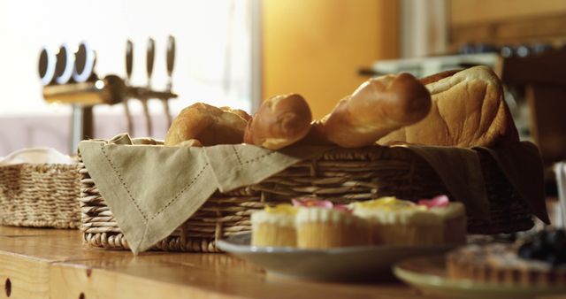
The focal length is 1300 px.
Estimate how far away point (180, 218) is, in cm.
137.7
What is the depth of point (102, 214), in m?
1.466
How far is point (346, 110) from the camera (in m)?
1.275
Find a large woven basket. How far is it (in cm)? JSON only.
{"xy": [313, 181], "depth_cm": 134.2}
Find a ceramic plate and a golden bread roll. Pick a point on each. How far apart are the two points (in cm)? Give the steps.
Ceramic plate: pixel (324, 259), depth ~ 109.2 cm
Golden bread roll: pixel (462, 112), depth ~ 155.4 cm
Offset in the image plane ~ 22.6 cm
Depth offset = 155.4 - 109.2 = 46.2 cm
Straight-line distance = sqrt(offset in the image plane**2 + depth offset**2) = sqrt(22.6**2 + 46.2**2) = 51.4 cm
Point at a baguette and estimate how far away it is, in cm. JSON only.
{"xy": [375, 111], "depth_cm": 122.8}
